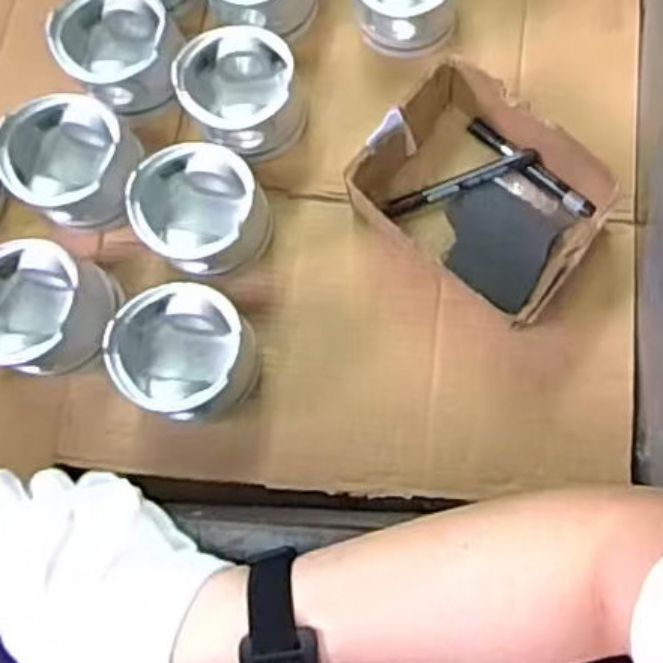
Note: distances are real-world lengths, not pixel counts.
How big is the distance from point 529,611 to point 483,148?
0.485 meters

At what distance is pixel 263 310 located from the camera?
2.616 feet

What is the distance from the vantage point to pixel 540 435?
75.4cm

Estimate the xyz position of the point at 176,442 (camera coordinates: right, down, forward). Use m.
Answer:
(-0.125, 0.088, 0.782)

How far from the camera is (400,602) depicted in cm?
43.0

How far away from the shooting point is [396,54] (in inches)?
31.86

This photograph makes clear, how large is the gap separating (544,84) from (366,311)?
0.300 metres

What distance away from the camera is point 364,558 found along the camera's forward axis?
44.1 cm

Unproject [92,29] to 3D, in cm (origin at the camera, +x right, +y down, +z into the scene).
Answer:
(-22.8, -29.6, 83.2)

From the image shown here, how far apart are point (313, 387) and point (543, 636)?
1.333 feet

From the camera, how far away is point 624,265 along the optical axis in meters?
0.767

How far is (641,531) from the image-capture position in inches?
15.36

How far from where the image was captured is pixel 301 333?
2.605 feet

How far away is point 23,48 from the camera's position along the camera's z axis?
2.983 feet

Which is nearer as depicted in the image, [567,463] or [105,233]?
[567,463]

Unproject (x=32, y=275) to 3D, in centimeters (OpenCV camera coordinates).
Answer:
(-25.0, -5.5, 78.6)

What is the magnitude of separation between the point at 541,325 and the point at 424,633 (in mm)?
402

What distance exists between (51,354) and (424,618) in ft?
1.460

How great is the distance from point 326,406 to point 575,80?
0.409m

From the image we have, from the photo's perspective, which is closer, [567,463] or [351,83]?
[567,463]
